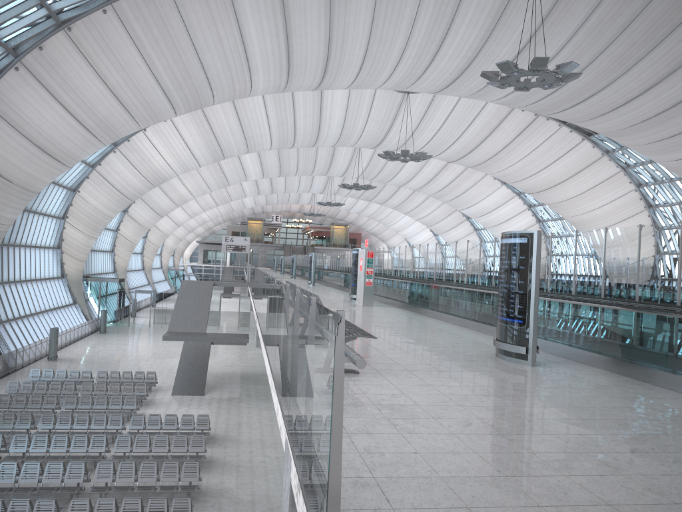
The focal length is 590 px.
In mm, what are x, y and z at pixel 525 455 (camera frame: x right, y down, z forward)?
(1284, 1390, 4117)

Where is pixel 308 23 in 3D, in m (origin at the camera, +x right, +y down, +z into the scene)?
(-1.48, -10.60, 26.98)

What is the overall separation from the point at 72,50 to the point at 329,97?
72.2 ft

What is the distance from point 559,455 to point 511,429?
652mm

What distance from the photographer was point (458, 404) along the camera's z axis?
562 cm

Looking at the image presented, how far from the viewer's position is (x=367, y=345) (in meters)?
9.51

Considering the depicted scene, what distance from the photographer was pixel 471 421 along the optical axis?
497 centimetres

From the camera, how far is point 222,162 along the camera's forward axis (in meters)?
62.1

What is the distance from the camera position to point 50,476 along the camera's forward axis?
15.3m

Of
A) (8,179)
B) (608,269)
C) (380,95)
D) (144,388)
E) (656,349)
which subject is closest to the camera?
(656,349)

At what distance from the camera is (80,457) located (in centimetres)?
1679

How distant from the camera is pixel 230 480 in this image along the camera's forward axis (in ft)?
54.9

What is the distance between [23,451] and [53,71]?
52.1 ft

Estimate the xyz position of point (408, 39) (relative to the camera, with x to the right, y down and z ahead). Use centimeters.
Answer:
(329, -1054, 2872)

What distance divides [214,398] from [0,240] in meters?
14.2

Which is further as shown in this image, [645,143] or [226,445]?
[645,143]

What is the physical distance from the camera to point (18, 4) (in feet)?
69.0

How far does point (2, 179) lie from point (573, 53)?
2836 cm

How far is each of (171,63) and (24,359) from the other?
17829 mm

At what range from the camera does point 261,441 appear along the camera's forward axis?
2054 cm

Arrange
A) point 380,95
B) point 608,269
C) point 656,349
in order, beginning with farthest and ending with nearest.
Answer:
point 380,95 > point 608,269 > point 656,349

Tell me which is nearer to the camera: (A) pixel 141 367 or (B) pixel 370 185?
(A) pixel 141 367

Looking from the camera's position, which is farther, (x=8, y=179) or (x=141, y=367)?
(x=141, y=367)
